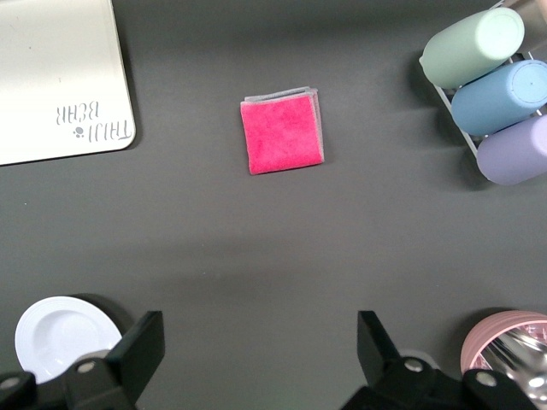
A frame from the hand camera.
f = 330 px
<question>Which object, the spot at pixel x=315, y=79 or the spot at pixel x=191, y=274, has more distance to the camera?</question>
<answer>Of the two, the spot at pixel x=315, y=79 and the spot at pixel x=191, y=274, the farther is the spot at pixel x=191, y=274.</answer>
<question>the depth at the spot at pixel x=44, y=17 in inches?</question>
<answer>The distance between the camera and the spot at pixel x=44, y=17 comes out to 21.1 inches.</answer>
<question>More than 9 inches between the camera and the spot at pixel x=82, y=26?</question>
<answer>Yes</answer>
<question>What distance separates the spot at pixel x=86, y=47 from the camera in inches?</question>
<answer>The spot at pixel x=86, y=47 sits 21.2 inches from the camera.</answer>
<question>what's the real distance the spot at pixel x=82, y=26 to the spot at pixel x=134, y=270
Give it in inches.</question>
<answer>Measured in 3D, the distance from the spot at pixel x=82, y=26 to the spot at pixel x=134, y=270 is 16.6 inches.</answer>
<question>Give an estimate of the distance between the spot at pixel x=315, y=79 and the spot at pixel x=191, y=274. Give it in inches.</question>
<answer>distance from the spot at pixel x=315, y=79 to the spot at pixel x=191, y=274 is roughly 15.5 inches</answer>
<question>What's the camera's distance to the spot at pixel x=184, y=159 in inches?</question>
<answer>The distance between the camera and the spot at pixel x=184, y=159 comes out to 21.9 inches.</answer>
